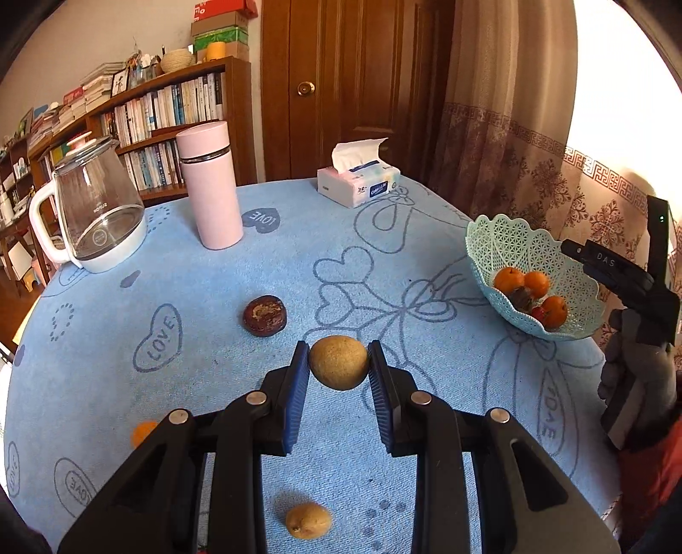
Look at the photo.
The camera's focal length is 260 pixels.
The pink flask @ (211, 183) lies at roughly 10 inches from the camera.
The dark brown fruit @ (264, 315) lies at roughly 9 inches from the camera.
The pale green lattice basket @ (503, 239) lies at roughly 13 inches from the camera.
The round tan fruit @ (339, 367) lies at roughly 4 inches from the camera.
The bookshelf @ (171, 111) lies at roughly 30 inches from the camera.
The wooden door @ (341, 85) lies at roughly 35 inches from the camera.
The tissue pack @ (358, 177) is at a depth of 16 inches.
